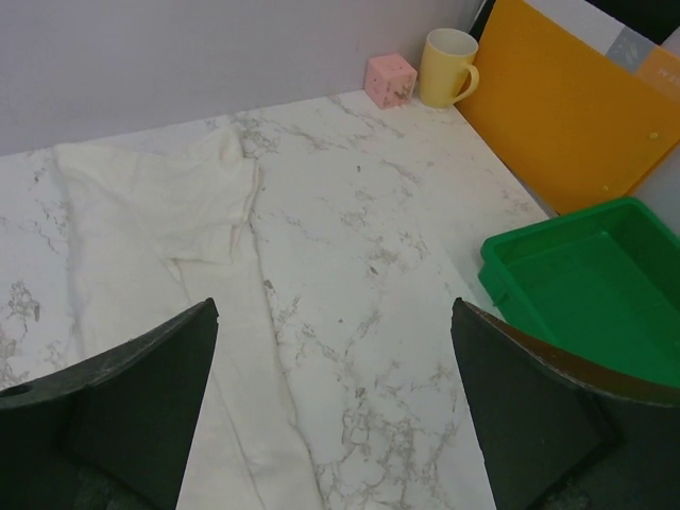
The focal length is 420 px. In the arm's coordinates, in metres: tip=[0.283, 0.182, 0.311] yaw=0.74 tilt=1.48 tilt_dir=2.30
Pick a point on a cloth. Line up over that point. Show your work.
Cloth: pixel (162, 241)
Going straight down, the gripper lands at: (318, 458)
Gap right in the image ≈ -0.192 m
Gap up in the image ≈ 0.232 m
Image right, in the arm's axes = (cos(yaw), sin(yaw)) = (cos(0.74), sin(0.74)) = (0.738, 0.674)
Image up, in the arm's axes = (-sin(yaw), cos(yaw)) = (-0.674, 0.738)
Move = gap right · image right + gap up · image up = -0.192 · (0.738, 0.674) + 0.232 · (-0.674, 0.738) = (-0.298, 0.042) m
Goal = tip + move = (0.283, 0.182) + (-0.298, 0.042) = (-0.015, 0.224) m
Length of the move = √((-0.298)² + 0.042²) = 0.301 m
Lined up to begin with (within 0.02 m)? 0.301 ≥ 0.02, so no
